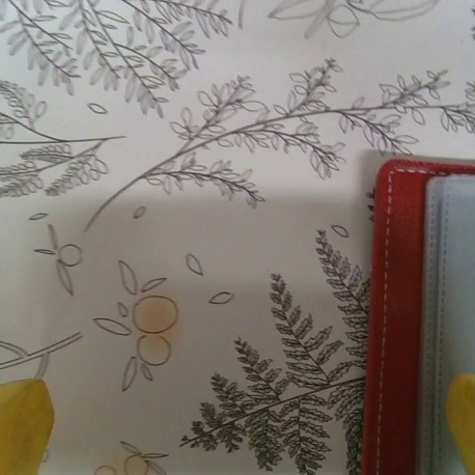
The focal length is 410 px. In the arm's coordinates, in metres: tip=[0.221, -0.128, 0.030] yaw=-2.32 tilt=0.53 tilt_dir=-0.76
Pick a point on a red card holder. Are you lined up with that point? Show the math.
Red card holder: at (395, 322)
Going straight down, the gripper lands at: (250, 374)
Error right in the picture ≈ 0.039 m
Error up in the picture ≈ 0.014 m
Picture right, in the arm's axes = (cos(yaw), sin(yaw)) = (cos(-2.32), sin(-2.32)) = (-0.681, -0.732)
Picture up, in the arm's axes = (-sin(yaw), cos(yaw)) = (0.732, -0.681)
Move = error right × picture right + error up × picture up = 0.039 × (-0.681, -0.732) + 0.014 × (0.732, -0.681) = (-0.016, -0.038) m
Target = tip + move = (0.221, -0.128) + (-0.016, -0.038) = (0.205, -0.166) m
Distance to move = √((-0.016)² + (-0.038)²) = 0.041 m
Lined up (within 0.02 m)? 0.041 ≥ 0.02, so no
